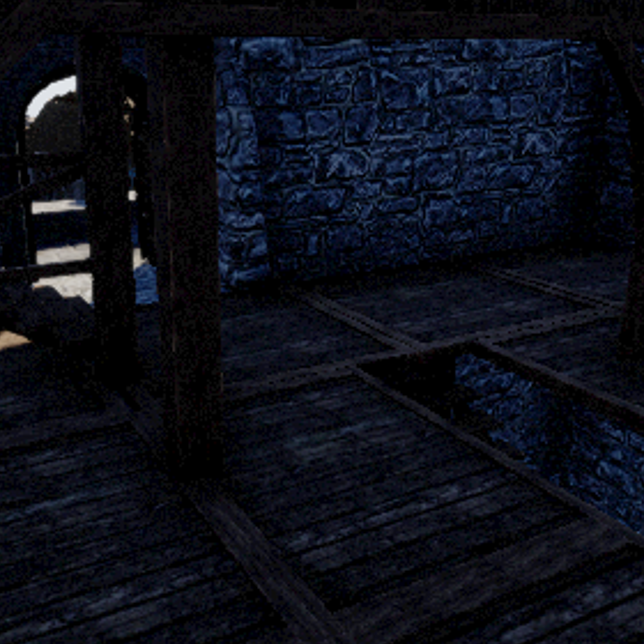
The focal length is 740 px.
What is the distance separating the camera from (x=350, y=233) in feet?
34.3

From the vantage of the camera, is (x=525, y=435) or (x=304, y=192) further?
(x=525, y=435)

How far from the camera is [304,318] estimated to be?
879 cm

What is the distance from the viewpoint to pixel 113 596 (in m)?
4.07

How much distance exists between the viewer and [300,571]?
4.38 m

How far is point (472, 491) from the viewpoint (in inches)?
209

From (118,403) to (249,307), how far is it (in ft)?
10.1

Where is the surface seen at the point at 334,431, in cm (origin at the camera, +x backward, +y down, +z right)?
(-607, 88, 7)

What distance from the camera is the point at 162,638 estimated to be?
380 centimetres

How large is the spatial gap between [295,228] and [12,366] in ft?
14.0

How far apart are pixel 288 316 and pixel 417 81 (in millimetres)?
3954

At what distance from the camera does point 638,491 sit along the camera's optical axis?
13.0m

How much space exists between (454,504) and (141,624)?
225cm

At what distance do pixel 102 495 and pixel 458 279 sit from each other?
675 cm

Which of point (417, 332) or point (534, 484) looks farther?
point (417, 332)

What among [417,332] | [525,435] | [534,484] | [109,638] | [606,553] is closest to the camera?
[109,638]

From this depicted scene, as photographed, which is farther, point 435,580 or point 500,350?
point 500,350

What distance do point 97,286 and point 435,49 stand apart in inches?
249

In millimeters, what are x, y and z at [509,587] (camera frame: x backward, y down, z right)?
(-4295, 1482, 1023)

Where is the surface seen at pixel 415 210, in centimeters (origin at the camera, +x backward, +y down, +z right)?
(-1093, -165, 130)

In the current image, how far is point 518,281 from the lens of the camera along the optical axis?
34.1 feet

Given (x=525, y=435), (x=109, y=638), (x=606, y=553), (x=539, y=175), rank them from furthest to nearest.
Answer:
1. (x=525, y=435)
2. (x=539, y=175)
3. (x=606, y=553)
4. (x=109, y=638)

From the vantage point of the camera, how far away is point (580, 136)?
1224 cm
